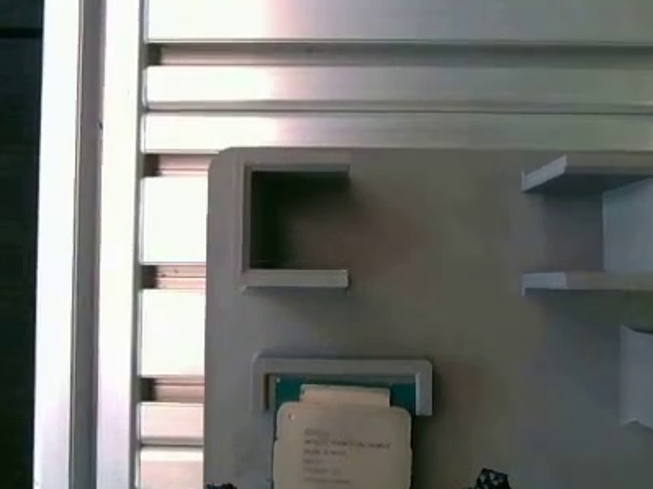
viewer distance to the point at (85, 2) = 23.3 centimeters
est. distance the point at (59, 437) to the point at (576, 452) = 17.9 centimeters
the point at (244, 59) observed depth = 23.4 centimeters
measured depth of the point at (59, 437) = 22.6 centimeters
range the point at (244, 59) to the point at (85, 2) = 6.2 centimeters
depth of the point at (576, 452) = 22.0 centimeters
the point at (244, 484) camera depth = 21.8 centimeters
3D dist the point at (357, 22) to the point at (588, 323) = 13.2 centimeters
